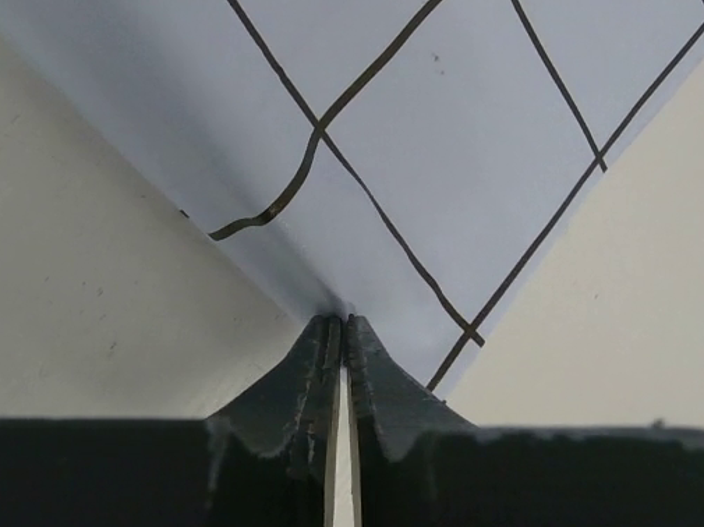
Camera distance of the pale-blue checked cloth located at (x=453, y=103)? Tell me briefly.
163 millimeters or so.
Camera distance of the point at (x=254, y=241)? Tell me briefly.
142 millimeters or so.
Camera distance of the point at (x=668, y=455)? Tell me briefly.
32 millimeters or so.
